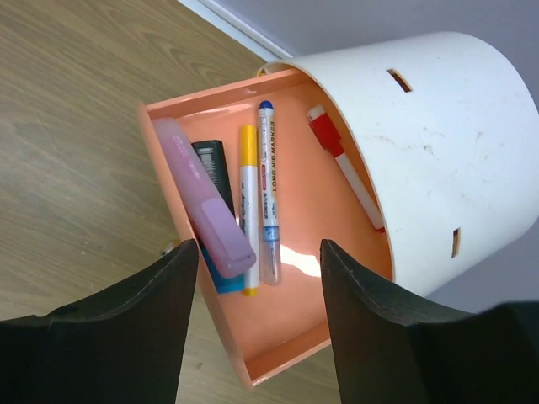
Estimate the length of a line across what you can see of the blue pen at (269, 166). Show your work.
Actual size ≈ 13.5 cm
Edges: (268, 101), (271, 284)
Size in pixels = √((271 - 268)² + (284 - 101)²) = 183 px
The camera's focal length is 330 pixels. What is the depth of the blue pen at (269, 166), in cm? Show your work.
Depth = focal length · actual size / size in pixels = 330 · 13.5 / 183 = 24.3 cm
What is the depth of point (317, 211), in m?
0.26
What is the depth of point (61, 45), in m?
0.37
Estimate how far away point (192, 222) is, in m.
0.19
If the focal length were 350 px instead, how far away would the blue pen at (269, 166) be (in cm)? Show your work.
Depth = focal length · actual size / size in pixels = 350 · 13.5 / 183 = 25.8 cm
